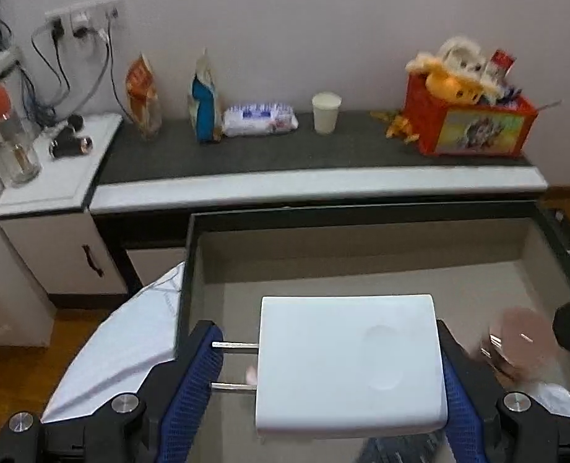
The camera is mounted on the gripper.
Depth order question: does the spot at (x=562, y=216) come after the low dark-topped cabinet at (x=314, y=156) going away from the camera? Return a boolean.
True
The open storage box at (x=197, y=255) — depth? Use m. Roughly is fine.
0.26 m
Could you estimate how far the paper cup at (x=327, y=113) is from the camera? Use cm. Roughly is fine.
95 cm
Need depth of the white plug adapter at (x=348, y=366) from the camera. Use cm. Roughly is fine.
9 cm
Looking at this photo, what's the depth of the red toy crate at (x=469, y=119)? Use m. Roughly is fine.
0.85 m
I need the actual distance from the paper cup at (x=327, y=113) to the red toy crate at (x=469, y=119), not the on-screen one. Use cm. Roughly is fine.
37 cm
